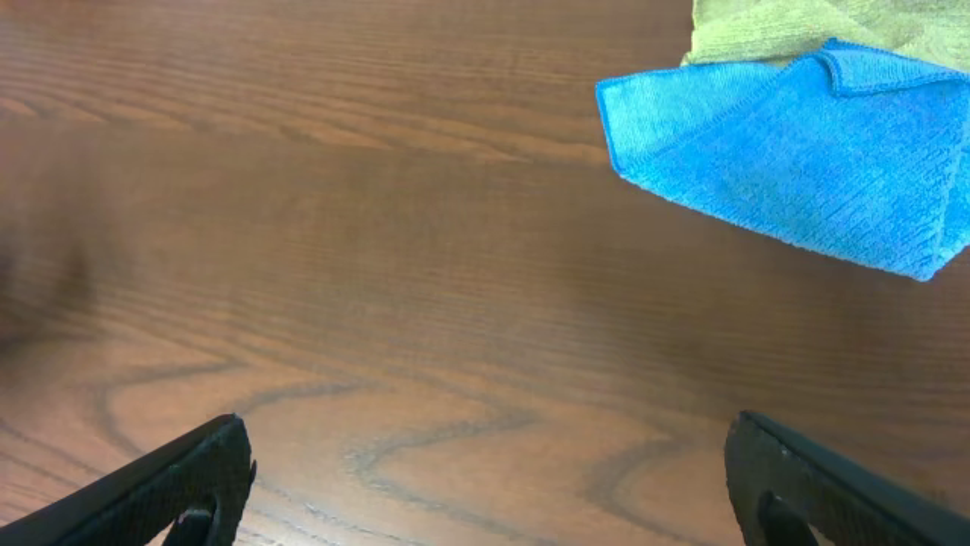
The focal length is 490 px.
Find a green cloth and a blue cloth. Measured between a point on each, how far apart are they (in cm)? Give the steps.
Green cloth: at (746, 29), depth ≈ 34.3 cm
Blue cloth: at (810, 150), depth ≈ 31.8 cm
Offset across the image ≈ 9.6 cm
Depth offset = 34.3 − 31.8 = 2.5 cm
Distance = √(offset across the image² + depth offset²) = √(9.6² + 2.5²) = 9.9 cm
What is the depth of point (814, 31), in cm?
32.9
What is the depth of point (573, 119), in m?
0.375
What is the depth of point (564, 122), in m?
0.375
